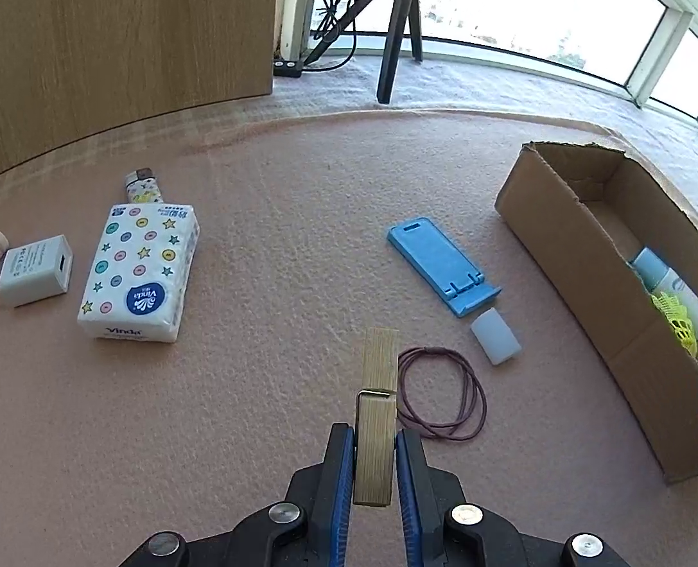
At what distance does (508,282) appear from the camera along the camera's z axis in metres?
0.25

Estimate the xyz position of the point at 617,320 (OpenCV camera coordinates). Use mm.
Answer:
(166, 18, 204)

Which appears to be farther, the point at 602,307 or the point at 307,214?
the point at 307,214

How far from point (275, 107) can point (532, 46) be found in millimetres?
571

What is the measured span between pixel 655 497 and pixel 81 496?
325mm

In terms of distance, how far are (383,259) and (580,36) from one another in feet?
2.57

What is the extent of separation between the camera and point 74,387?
168 millimetres

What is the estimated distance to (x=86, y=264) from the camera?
0.713 feet

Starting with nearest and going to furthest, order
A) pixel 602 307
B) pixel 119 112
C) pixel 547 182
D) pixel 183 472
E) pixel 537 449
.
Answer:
pixel 183 472 < pixel 537 449 < pixel 602 307 < pixel 547 182 < pixel 119 112

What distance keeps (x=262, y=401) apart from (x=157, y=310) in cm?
6.8

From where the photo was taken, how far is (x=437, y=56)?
1.754 ft

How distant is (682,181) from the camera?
50.6cm

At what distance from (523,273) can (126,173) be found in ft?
1.03

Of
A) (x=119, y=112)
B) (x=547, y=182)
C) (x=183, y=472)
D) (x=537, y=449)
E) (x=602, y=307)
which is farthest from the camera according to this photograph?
(x=119, y=112)

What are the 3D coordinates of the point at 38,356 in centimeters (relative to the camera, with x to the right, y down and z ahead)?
(-18.0, 3.5, 17.4)

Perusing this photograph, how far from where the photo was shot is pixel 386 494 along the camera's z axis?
10.8 centimetres

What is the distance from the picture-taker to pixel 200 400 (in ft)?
0.58

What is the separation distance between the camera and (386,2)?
18.73 inches

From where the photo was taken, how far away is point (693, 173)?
0.57 meters

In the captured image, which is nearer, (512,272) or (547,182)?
(547,182)

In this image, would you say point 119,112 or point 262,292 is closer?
point 262,292

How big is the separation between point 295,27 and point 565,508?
1.707 feet

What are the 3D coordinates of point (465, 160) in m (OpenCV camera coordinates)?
(0.105, -0.116, 0.343)
